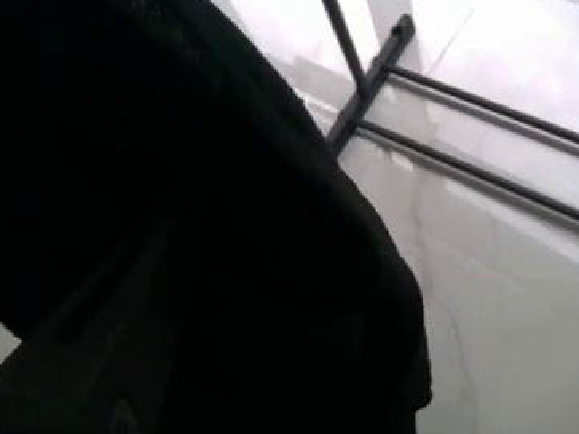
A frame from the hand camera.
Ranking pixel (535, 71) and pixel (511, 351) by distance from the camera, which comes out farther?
Pixel (535, 71)
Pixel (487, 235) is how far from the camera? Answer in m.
About 0.910 m
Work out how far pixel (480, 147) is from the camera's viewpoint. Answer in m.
About 0.962 m
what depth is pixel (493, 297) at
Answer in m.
About 0.874 m
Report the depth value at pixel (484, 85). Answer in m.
About 0.997 m
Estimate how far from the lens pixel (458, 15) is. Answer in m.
About 1.064 m
